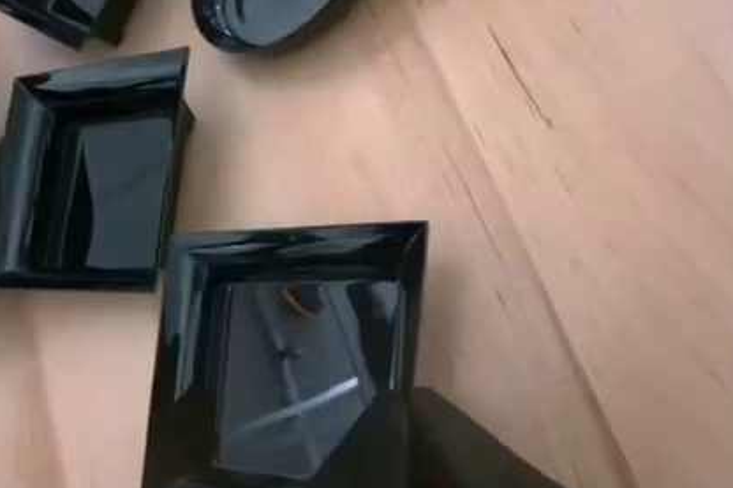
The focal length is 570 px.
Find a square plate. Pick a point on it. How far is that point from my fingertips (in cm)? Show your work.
Where the fingertips would meet: at (407, 413), depth: about 10.9 cm
Square plate: at (101, 117), depth: about 16.8 cm
Forward = object depth - fingertip depth = 16.8 - 10.9 = 5.9 cm
Right of the fingertips: about -8.5 cm
Down from the fingertips: about -7.8 cm
Distance = sqrt(forward^2 + right^2 + down^2) = sqrt(5.9^2 + (-8.5)^2 + (-7.8)^2) = 13.0 cm
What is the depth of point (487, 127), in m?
0.129
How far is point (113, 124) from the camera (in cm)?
16.6
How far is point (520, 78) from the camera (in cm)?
12.8
